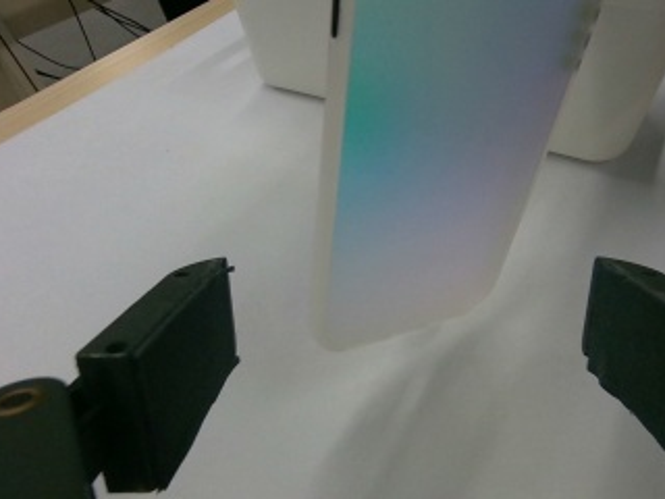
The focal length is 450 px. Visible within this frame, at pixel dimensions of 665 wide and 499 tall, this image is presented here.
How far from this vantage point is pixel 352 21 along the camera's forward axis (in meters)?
0.095

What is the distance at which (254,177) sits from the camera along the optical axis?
29.0 centimetres

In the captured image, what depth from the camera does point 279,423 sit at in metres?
0.184

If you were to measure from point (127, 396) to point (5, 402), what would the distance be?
1.4cm

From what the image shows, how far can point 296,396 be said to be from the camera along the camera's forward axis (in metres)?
0.190

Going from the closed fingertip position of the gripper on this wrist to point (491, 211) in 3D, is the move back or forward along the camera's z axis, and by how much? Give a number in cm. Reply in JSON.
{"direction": "forward", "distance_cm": 4.1}

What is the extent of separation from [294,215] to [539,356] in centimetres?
15.0

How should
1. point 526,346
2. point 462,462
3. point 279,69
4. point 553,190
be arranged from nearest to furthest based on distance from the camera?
point 462,462 → point 526,346 → point 553,190 → point 279,69

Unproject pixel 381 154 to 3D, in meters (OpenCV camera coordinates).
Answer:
(0.013, -0.025, 0.118)

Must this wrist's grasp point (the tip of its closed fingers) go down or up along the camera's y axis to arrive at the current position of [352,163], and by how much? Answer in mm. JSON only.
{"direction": "up", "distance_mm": 30}

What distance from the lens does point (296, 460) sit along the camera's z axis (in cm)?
17.3

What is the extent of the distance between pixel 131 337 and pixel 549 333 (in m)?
0.176

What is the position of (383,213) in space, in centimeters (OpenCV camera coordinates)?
(1.5, -1.0, 12.9)

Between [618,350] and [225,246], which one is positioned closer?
[618,350]

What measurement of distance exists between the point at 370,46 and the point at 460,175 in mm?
52

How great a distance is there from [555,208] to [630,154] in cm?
7.1

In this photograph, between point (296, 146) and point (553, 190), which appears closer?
point (553, 190)

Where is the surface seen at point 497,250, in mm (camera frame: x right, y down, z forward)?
(63, 0, 168)

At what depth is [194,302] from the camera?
8.2 cm

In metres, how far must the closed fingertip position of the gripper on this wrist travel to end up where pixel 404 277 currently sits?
0.036

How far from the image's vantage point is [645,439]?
0.156 metres

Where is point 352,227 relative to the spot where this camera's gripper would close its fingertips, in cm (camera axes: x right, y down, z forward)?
(-1.4, -1.4, 1.5)

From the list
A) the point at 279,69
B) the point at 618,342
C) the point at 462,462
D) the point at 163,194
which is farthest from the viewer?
the point at 279,69

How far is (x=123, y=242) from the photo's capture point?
26.5 cm

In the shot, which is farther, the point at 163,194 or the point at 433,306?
the point at 163,194

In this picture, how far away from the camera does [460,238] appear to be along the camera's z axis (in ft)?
0.500
